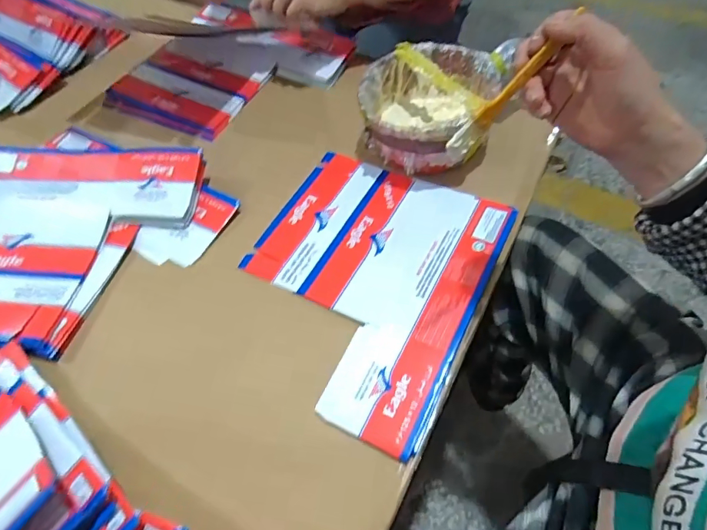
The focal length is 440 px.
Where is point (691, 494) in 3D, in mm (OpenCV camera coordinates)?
(175, 119, 219)

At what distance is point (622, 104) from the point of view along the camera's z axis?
11.76 inches

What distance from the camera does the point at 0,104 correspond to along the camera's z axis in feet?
2.592

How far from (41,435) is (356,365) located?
299 millimetres

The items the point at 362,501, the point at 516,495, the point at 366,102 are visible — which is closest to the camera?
the point at 362,501

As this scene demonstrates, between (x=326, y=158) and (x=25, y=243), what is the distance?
42.7cm

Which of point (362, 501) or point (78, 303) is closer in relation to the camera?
point (362, 501)

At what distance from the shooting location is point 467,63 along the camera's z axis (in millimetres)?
655

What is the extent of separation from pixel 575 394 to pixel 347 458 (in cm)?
28.9

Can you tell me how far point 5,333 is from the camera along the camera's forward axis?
1.739 ft

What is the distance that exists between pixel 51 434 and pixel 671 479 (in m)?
0.491

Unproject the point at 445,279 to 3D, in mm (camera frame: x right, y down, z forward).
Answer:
(113, 18, 533)

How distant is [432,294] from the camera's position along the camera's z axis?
0.521 meters

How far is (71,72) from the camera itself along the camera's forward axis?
872 millimetres

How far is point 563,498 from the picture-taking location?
0.443m

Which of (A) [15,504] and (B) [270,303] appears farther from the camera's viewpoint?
(B) [270,303]

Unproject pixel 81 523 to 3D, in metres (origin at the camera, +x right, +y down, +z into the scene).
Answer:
(-0.214, 0.204, 0.358)

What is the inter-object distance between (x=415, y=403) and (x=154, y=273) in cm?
37.6

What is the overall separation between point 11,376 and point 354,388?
369 mm

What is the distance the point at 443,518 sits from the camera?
1.036 m

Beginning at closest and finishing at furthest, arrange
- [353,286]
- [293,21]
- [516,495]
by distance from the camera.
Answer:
[353,286], [293,21], [516,495]

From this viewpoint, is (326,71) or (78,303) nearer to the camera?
(78,303)

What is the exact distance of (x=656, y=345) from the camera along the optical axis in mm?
478
